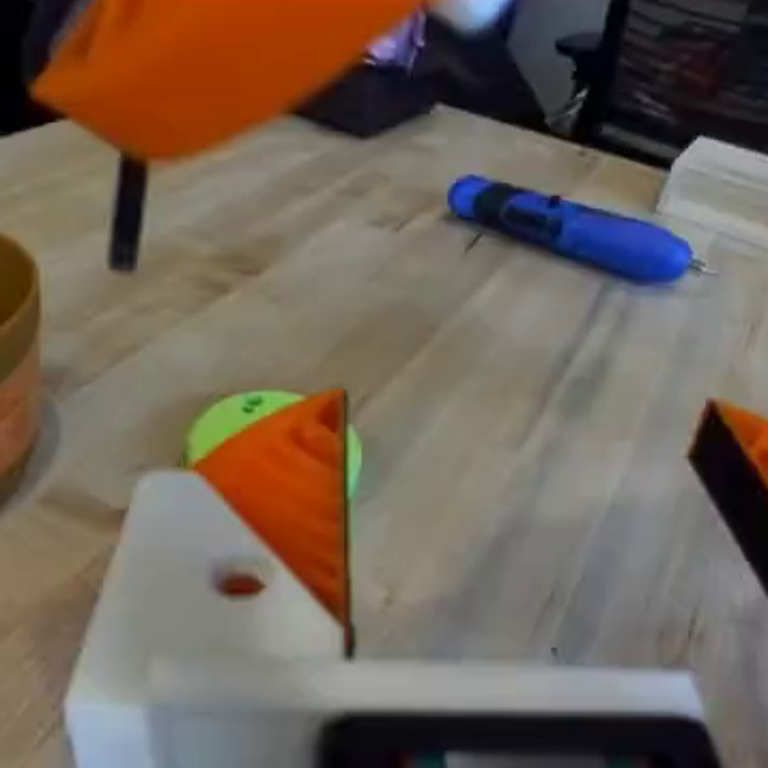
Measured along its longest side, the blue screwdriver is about 21.3cm.
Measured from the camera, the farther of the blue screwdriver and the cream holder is the cream holder.
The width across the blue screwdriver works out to 4.6cm.
